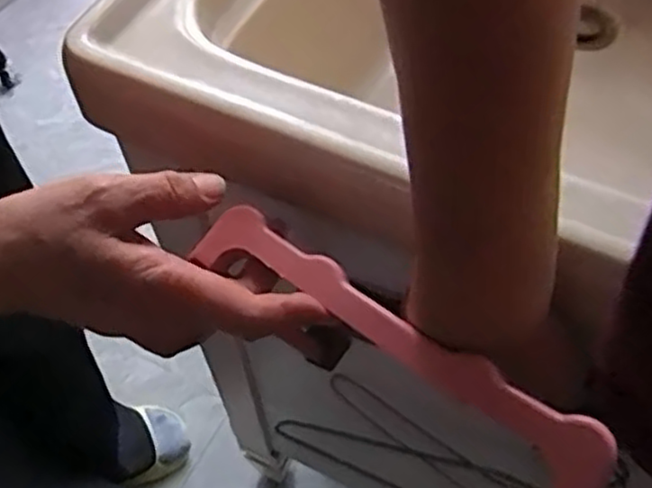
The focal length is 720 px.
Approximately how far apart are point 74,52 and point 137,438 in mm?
752

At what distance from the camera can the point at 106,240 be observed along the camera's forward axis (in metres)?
0.296

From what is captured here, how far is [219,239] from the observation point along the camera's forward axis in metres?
0.357

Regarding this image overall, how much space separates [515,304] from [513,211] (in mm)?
43

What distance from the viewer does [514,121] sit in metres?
0.259

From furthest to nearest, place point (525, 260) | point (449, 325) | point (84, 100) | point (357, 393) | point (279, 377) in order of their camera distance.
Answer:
1. point (279, 377)
2. point (357, 393)
3. point (84, 100)
4. point (449, 325)
5. point (525, 260)

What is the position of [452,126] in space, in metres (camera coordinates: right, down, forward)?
(0.047, -0.044, 0.276)

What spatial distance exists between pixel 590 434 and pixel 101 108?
299 mm

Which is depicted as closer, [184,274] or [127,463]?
[184,274]

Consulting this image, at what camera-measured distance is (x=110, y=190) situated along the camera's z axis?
0.301m

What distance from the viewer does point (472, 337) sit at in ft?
1.042

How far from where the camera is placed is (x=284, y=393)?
816 millimetres

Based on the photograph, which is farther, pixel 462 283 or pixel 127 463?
pixel 127 463

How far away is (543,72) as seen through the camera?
0.245 metres

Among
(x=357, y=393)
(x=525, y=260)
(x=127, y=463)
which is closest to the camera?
(x=525, y=260)

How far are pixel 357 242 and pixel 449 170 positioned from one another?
0.093 metres

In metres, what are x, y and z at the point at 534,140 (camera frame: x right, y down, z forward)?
(0.073, -0.036, 0.260)

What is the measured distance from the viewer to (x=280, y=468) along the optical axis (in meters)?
0.938

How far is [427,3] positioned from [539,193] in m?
0.080

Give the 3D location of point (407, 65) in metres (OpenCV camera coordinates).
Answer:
(0.030, -0.067, 0.277)

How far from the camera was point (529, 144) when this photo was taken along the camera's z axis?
26.2cm
